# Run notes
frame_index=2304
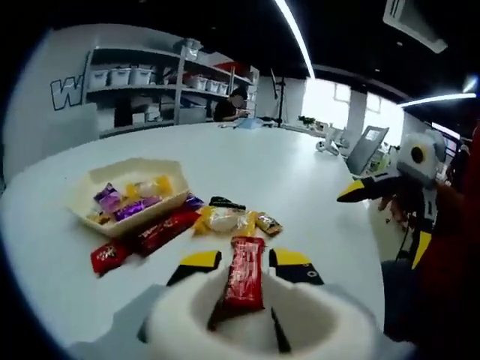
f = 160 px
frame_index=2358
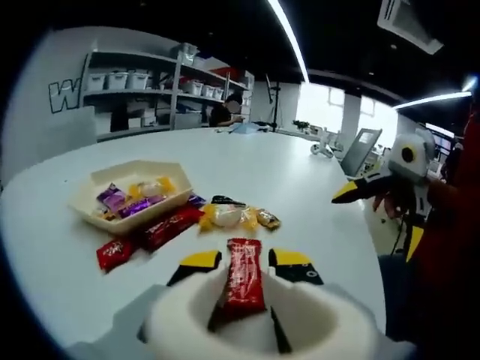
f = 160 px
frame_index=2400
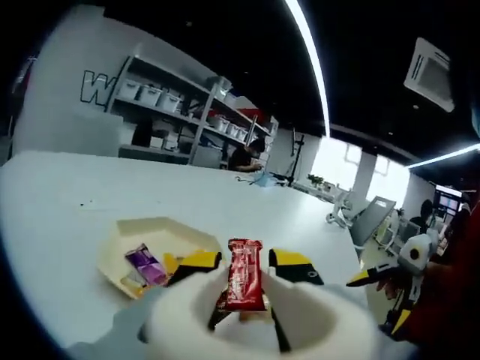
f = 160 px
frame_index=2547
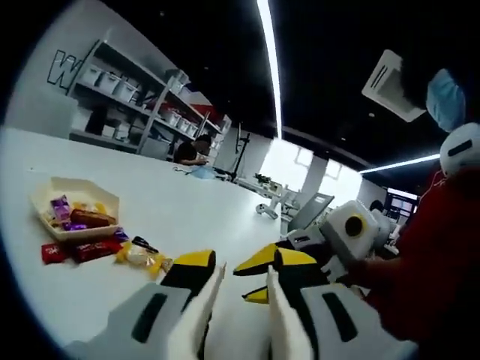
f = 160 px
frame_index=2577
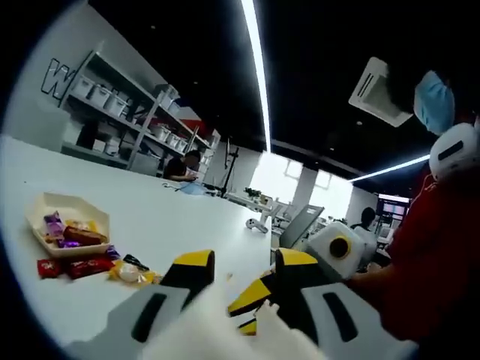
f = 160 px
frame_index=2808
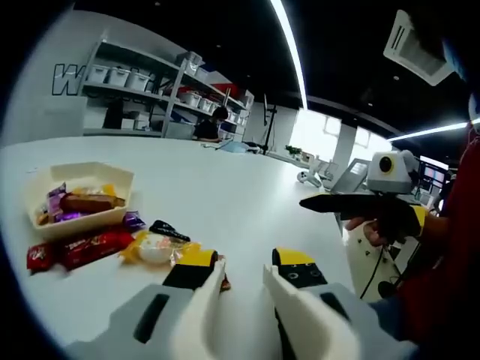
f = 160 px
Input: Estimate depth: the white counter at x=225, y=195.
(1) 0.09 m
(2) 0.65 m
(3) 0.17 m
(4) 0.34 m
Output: 4
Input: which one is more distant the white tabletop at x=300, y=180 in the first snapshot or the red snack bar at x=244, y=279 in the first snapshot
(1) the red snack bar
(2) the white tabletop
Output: 2
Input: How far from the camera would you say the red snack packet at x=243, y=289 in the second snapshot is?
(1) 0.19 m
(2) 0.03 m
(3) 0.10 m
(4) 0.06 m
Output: 3
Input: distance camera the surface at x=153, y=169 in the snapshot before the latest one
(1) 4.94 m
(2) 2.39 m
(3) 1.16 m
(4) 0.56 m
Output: 2
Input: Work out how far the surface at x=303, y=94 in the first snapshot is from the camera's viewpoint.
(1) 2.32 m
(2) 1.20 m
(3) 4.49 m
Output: 3
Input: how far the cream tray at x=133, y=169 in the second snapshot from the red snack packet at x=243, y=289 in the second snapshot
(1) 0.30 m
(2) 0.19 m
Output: 1
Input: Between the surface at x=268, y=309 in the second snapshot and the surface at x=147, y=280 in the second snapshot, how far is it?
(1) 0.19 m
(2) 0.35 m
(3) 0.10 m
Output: 3
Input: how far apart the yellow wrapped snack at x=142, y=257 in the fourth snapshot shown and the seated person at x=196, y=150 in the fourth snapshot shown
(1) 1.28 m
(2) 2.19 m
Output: 2
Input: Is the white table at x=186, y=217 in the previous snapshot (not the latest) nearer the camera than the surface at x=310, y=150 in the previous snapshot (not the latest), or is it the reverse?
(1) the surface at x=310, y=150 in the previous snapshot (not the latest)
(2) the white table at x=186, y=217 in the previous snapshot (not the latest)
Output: 2
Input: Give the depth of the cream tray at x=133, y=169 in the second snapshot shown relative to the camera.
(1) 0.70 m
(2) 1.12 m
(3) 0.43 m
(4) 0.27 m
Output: 4
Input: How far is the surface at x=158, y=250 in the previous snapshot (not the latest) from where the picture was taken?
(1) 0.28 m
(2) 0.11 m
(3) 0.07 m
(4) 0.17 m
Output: 1
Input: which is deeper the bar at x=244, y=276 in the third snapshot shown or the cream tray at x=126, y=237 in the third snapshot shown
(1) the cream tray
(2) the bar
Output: 1
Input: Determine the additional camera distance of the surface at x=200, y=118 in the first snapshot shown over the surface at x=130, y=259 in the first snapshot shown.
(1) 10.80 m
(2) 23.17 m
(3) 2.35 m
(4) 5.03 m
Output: 3
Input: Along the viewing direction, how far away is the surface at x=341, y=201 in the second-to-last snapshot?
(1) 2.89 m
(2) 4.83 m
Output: 2
